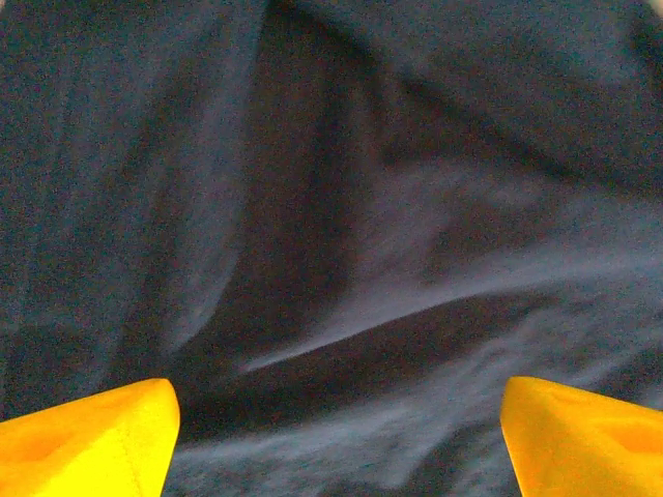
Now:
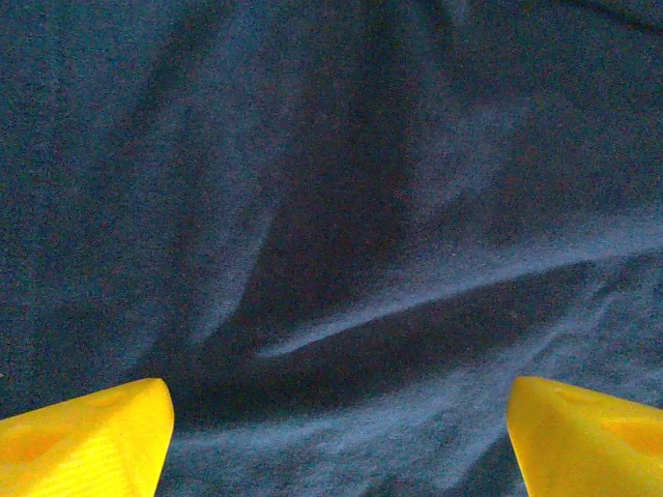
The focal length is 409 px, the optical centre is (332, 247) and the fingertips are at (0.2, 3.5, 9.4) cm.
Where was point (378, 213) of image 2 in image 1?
[329, 254]
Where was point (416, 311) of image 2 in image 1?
[364, 336]
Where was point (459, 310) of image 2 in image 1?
[401, 332]
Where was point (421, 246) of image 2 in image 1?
[367, 280]
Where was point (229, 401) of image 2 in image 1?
[199, 418]
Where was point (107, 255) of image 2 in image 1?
[89, 290]
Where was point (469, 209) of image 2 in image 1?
[406, 249]
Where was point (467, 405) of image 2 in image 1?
[411, 415]
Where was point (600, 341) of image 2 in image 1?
[528, 354]
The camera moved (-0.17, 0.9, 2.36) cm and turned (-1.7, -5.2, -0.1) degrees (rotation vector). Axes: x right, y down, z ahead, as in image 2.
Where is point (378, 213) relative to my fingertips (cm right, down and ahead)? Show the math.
Same point in image 1: (329, 254)
Lens distortion: small
With the camera's turn undone = (329, 254) rotated by (1.7, 5.2, 0.1) degrees = (366, 242)
Disparity in y = 242 − 213 = 29 px
Pixels from centre = 242 − 247 = -5 px
Depth = (focal length × move down − pixels from centre × move ahead) / disparity = (409 × 0.9 − (-5) × 2.36) / 29 = (368.1 − (-11.8)) / 29 = 379.9 / 29 = 13.1 cm
Right of the camera = (x − centre x) × depth / focal length = (378 − 332) × 13.1 / 409 = 1.5 cm
Down from the camera = (y − centre y) × depth / focal length = (213 − 247) × 13.1 / 409 = -1.1 cm
Offset = (right, down, depth) − fingertips = (1.5, -1.1, 13.1) − (0.2, 3.5, 9.4) = (1.3, -4.6, 3.7) cm
Between the fingers? no
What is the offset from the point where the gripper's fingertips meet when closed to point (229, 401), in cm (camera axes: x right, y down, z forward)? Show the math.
Same point in image 1: (199, 418)
Lens distortion: small
With the camera's turn undone = (199, 418) rotated by (1.7, 5.2, 0.1) degrees = (240, 400)
Disparity in x = 240 − 229 = 11 px
Pixels from centre = 240 − 332 = -92 px
Depth = (focal length × move right − pixels from centre × move ahead) / disparity = (409 × (-0.17) − (-92) × 2.36) / 11 = (-69.53 − (-217.12)) / 11 = 147.59 / 11 = 13.4 cm
Right of the camera = (x − centre x) × depth / focal length = (229 − 332) × 13.4 / 409 = -3.4 cm
Down from the camera = (y − centre y) × depth / focal length = (401 − 247) × 13.4 / 409 = 5.0 cm
Offset = (right, down, depth) − fingertips = (-3.4, 5.0, 13.4) − (0.2, 3.5, 9.4) = (-3.6, 1.5, 4.0) cm
Between the fingers? no
